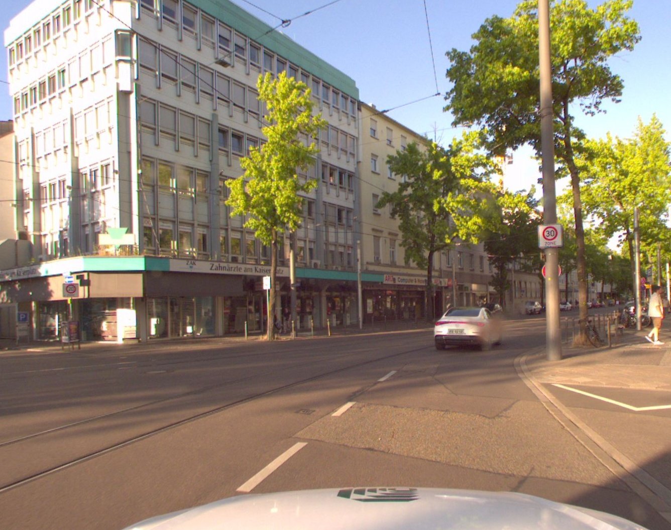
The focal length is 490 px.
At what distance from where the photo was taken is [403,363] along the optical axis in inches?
497

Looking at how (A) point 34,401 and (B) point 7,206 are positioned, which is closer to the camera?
(A) point 34,401

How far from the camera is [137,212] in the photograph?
81.0ft

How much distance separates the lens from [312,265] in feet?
110

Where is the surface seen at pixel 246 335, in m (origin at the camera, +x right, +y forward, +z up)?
(-4.97, 28.07, -4.04)

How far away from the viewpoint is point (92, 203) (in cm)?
2723

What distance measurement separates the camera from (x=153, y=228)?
25879mm

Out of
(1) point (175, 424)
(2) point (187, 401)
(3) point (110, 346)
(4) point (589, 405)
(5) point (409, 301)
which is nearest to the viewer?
(1) point (175, 424)

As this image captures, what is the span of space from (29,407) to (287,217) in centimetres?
1804

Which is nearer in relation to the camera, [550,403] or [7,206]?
[550,403]

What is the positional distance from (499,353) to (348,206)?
26.4 m

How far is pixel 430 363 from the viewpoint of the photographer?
12450mm

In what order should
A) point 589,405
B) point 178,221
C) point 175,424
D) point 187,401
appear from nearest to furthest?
point 175,424 < point 589,405 < point 187,401 < point 178,221

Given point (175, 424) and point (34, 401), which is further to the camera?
point (34, 401)

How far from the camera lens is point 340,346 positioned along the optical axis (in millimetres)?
18467

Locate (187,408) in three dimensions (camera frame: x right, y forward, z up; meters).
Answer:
(-2.25, 7.52, -2.19)

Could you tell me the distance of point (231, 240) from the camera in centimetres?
2966

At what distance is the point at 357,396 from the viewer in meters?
8.20

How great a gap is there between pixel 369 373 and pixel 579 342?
29.9 ft

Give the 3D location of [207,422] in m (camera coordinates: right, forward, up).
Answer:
(-1.70, 6.57, -2.11)

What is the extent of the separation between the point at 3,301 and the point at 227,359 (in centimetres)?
1921

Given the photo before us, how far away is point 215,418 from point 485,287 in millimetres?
58752

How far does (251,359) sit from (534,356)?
817cm
